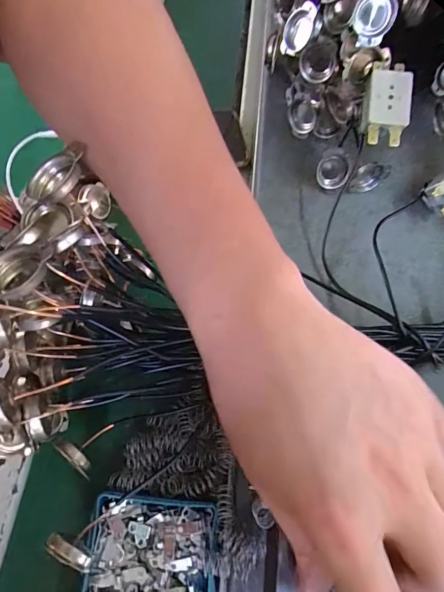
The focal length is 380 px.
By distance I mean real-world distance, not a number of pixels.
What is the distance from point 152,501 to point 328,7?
1.297 feet

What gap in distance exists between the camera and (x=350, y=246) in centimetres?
30.7

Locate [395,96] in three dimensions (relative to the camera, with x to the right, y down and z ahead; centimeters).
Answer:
(12.2, -14.1, 27.1)

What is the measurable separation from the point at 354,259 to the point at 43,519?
0.281 m

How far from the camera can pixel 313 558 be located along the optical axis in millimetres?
165

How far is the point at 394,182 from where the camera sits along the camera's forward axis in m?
0.350

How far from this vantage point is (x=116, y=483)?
230 millimetres

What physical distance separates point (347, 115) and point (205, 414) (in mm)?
268

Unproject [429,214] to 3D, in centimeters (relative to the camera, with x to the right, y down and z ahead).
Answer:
(17.9, -7.0, 33.1)

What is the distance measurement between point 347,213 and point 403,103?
87 millimetres

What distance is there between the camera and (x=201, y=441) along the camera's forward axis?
23.9 centimetres

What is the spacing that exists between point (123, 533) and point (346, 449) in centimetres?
15.4

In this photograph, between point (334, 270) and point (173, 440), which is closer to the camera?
point (173, 440)

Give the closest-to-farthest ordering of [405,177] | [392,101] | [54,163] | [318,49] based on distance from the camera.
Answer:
[54,163] → [392,101] → [318,49] → [405,177]

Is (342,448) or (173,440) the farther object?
(173,440)

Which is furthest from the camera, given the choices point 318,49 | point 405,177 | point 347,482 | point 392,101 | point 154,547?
point 405,177

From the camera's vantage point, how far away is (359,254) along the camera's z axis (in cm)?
30.6

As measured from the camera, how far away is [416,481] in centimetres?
13.6

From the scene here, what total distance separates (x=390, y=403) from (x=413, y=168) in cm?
29.5

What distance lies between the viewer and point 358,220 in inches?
12.61

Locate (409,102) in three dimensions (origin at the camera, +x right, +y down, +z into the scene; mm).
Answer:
(132, -136, 270)

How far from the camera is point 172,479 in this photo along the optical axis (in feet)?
0.755

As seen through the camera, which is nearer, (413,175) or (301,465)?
(301,465)
